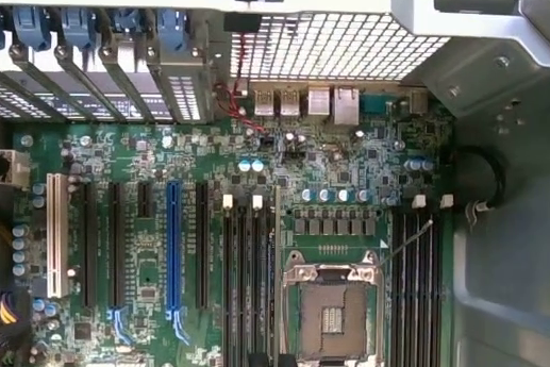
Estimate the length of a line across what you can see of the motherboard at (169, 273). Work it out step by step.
True size ≈ 30.3 cm
Edge pixels: (17, 287), (431, 250)
Size in pixels = √((431 - 17)² + (287 - 250)²) = 416 px
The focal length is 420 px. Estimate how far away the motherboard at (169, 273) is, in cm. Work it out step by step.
Depth = focal length × true size / size in pixels = 420 × 30.3 / 416 = 30.6 cm
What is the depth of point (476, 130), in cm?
28.4
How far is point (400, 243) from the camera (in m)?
0.31
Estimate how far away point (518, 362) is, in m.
0.24
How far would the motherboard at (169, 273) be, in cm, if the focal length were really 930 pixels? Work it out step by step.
Depth = focal length × true size / size in pixels = 930 × 30.3 / 416 = 67.7 cm
